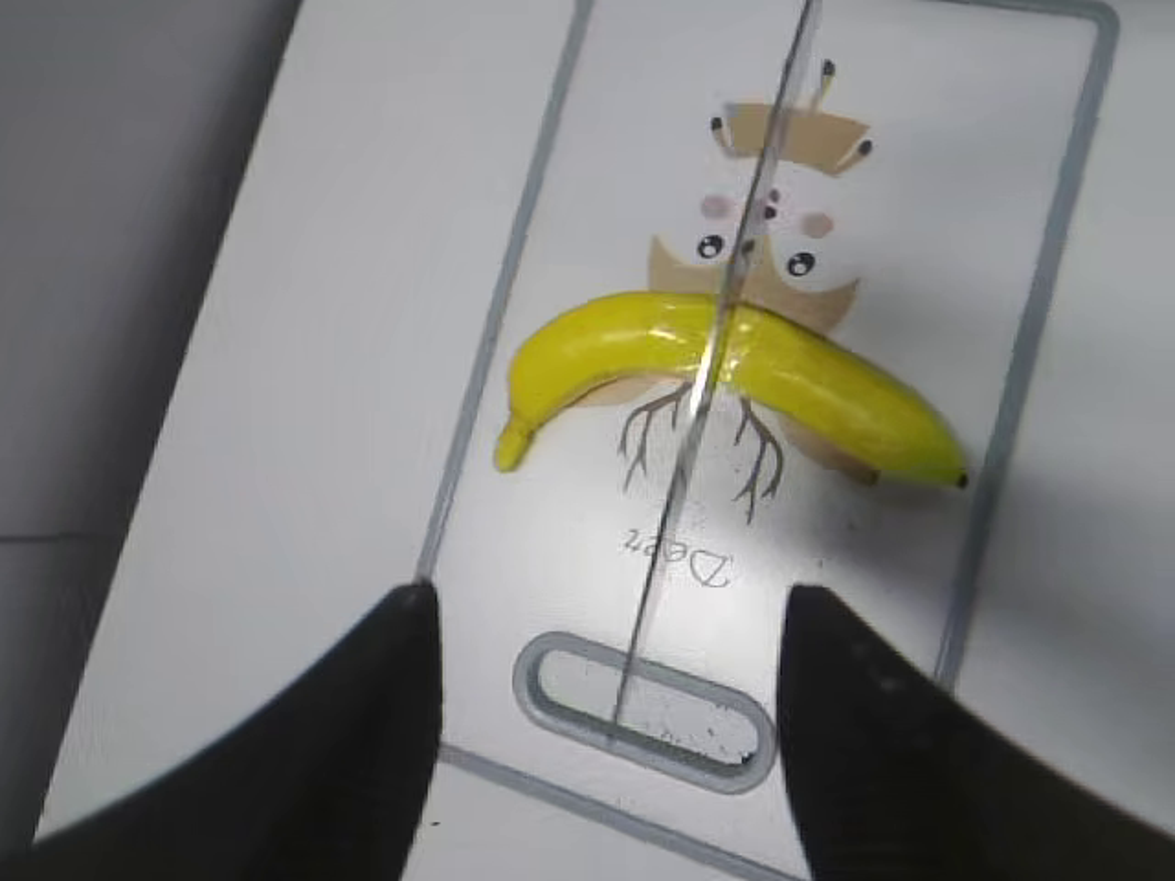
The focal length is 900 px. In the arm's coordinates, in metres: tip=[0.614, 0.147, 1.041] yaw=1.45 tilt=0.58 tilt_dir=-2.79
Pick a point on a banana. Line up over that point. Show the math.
Banana: at (735, 375)
Spot straight below the gripper: (780, 585)
Gap right in the picture ≈ -0.012 m
Gap up in the picture ≈ 0.079 m
Picture right, in the arm's axes = (cos(yaw), sin(yaw)) = (cos(1.45), sin(1.45)) = (0.121, 0.993)
Picture up, in the arm's axes = (-sin(yaw), cos(yaw)) = (-0.993, 0.121)
Move = gap right · picture right + gap up · picture up = -0.012 · (0.121, 0.993) + 0.079 · (-0.993, 0.121) = (-0.080, -0.002) m
Target = tip + move = (0.614, 0.147) + (-0.080, -0.002) = (0.534, 0.145) m
Distance to move = √((-0.080)² + (-0.002)²) = 0.080 m
Lined up before the move (within 0.02 m)? 0.080 ≥ 0.02, so no
